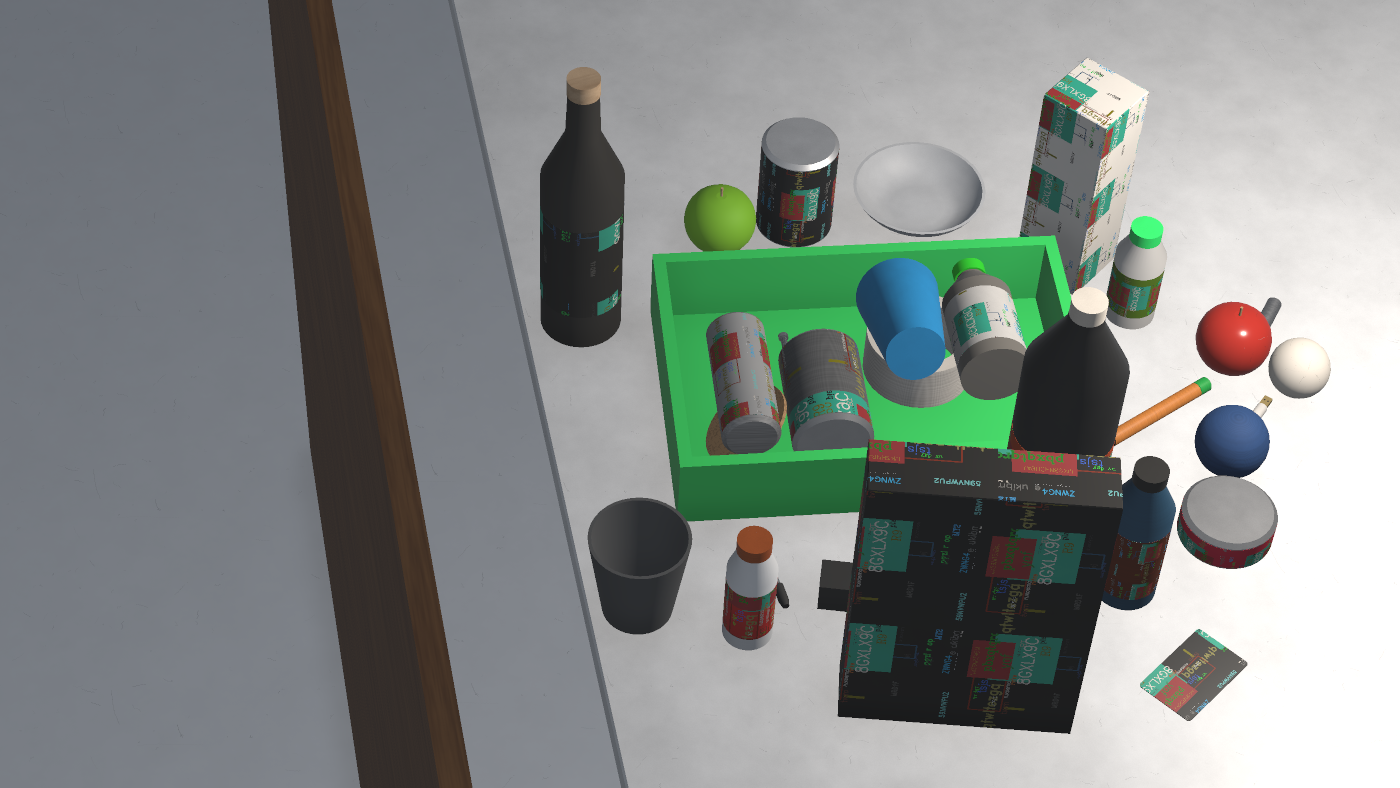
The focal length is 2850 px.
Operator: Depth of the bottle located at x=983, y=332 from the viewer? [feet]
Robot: Approximately 8.3 feet.
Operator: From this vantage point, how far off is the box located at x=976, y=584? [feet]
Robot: I'd say 7.4 feet.
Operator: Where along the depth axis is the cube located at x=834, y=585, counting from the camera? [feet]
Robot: That's 8.0 feet.
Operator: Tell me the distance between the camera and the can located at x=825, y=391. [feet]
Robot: 8.3 feet.
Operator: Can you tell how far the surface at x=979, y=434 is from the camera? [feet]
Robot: 8.6 feet, roughly.
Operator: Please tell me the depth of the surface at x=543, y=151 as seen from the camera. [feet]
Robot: Roughly 9.3 feet.
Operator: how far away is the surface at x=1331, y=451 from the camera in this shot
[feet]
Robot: The surface at x=1331, y=451 sits about 8.6 feet away.
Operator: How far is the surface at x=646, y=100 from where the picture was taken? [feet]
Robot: Roughly 9.5 feet.
